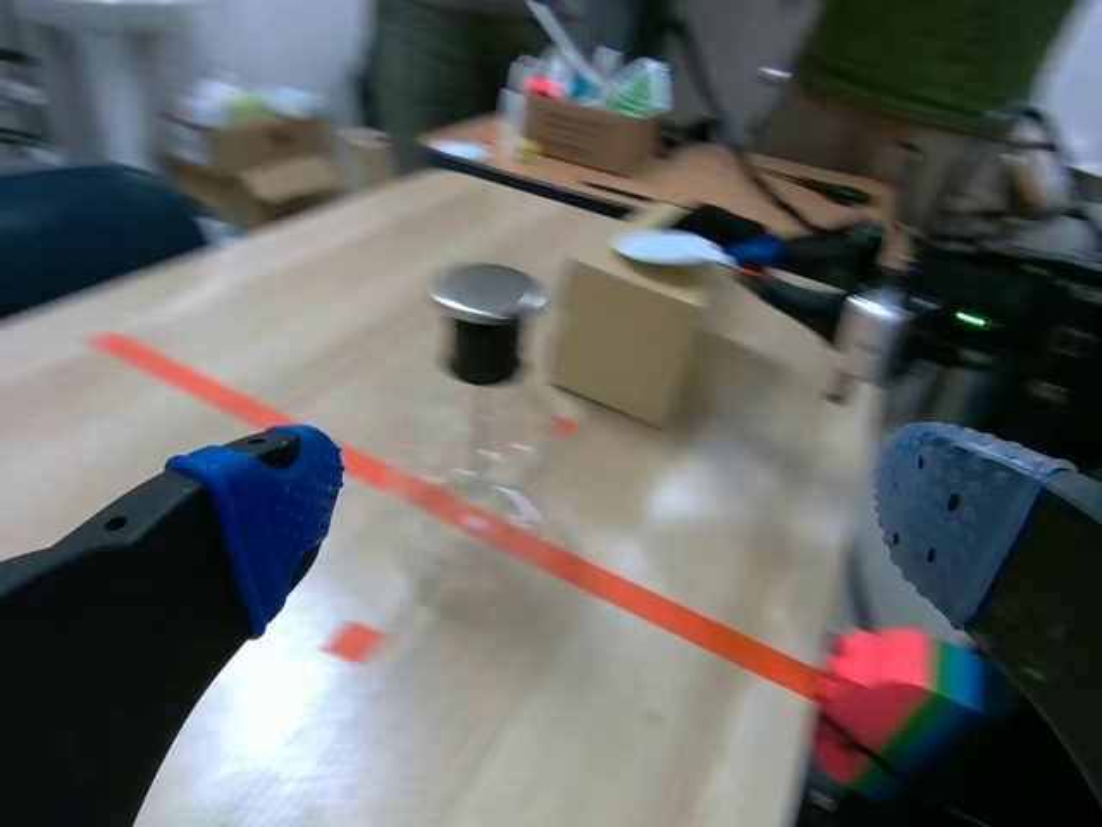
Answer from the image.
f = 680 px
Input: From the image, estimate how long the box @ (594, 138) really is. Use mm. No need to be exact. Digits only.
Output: 200
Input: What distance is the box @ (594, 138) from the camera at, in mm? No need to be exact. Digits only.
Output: 950
